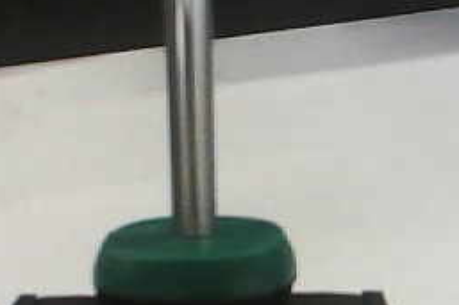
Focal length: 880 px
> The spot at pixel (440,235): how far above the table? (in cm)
0.0 cm
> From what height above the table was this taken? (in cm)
44.9 cm
